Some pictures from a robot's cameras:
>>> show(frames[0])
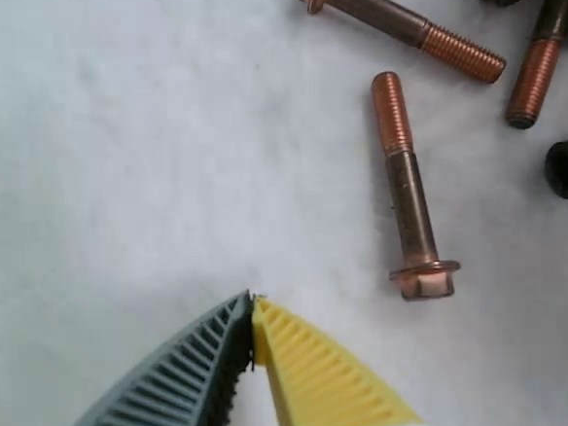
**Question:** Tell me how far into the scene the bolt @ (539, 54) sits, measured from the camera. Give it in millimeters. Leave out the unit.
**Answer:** 152

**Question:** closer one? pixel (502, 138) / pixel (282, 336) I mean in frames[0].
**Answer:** pixel (282, 336)

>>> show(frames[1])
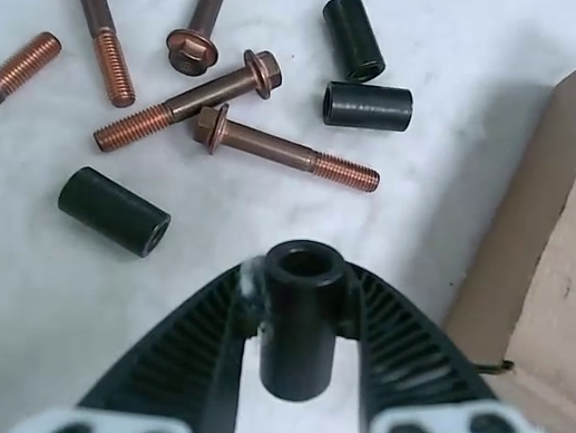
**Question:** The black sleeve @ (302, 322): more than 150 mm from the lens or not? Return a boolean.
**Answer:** False

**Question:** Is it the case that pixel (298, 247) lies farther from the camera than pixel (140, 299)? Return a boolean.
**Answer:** False

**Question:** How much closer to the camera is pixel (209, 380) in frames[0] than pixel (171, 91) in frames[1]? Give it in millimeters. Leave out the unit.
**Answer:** 111

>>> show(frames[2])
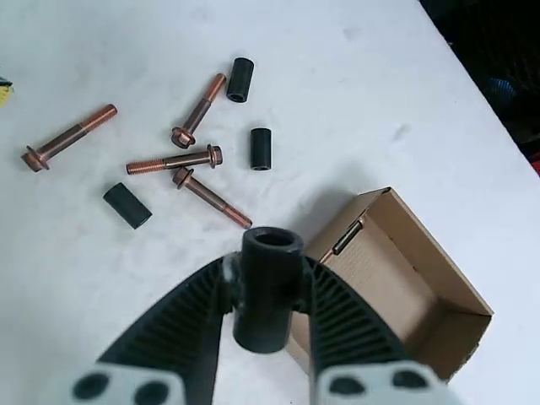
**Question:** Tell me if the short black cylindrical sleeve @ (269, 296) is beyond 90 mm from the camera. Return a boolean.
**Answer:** True

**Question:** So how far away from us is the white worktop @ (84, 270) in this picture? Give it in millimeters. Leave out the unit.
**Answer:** 282

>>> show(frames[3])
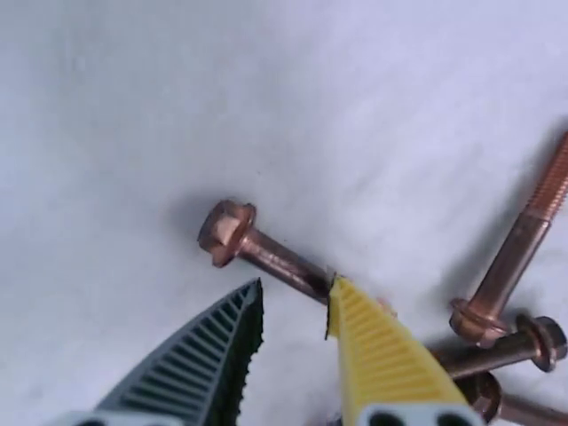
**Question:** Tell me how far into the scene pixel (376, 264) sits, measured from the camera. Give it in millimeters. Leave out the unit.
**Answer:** 150

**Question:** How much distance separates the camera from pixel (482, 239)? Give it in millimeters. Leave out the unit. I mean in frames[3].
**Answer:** 152

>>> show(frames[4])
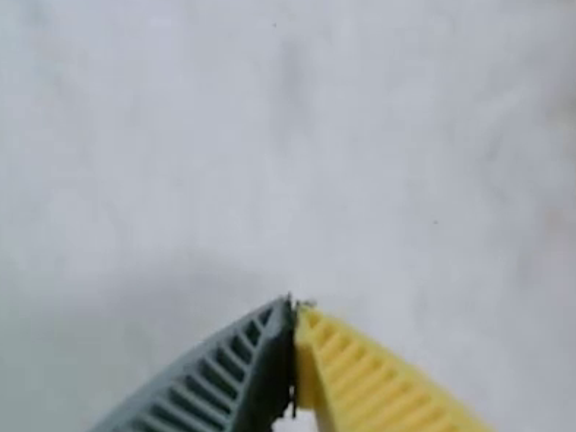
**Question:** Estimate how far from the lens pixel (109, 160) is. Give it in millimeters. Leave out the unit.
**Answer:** 172

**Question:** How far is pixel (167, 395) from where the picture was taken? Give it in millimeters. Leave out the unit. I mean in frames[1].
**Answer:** 89

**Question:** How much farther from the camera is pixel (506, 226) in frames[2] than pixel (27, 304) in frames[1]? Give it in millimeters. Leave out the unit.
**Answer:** 245

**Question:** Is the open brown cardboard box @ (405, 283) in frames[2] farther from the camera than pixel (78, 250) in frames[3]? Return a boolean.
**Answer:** True

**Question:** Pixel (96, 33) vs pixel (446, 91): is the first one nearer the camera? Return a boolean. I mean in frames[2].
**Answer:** True

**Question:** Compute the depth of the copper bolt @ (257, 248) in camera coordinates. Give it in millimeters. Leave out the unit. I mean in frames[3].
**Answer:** 136

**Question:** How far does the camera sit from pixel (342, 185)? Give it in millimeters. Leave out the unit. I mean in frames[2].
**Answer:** 361

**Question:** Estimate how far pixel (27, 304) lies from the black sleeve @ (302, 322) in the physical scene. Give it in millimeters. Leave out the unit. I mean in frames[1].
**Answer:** 114

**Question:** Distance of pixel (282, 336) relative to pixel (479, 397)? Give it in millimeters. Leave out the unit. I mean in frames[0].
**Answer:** 73

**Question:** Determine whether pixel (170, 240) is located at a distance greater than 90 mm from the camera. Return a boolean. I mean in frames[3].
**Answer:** True

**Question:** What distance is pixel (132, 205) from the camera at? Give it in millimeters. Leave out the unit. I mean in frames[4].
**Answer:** 169

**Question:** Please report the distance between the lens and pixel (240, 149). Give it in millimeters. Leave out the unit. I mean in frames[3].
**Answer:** 128

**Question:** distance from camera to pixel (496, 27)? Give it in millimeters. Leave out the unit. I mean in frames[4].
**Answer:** 164

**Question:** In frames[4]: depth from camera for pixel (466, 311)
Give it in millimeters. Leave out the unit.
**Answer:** 152

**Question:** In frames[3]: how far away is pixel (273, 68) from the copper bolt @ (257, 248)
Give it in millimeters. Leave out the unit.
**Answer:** 58

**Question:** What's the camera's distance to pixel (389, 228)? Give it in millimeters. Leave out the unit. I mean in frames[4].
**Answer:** 158

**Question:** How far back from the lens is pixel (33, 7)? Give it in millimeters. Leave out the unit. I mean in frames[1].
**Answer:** 208

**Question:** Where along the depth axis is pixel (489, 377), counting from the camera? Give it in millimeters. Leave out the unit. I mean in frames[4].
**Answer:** 149

